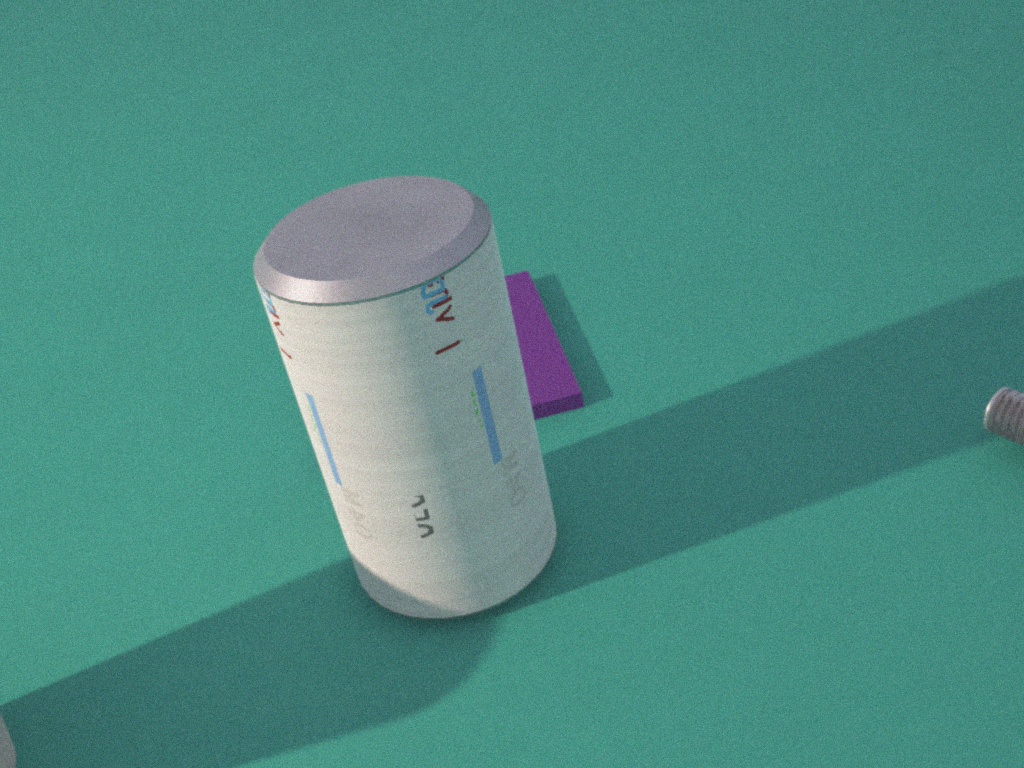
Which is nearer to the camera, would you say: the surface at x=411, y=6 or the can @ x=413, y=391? the can @ x=413, y=391
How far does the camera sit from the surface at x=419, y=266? 30.2 cm
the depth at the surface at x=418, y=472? 33.1 cm
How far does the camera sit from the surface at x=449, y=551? 34.8 cm
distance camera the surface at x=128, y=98 83.6 cm
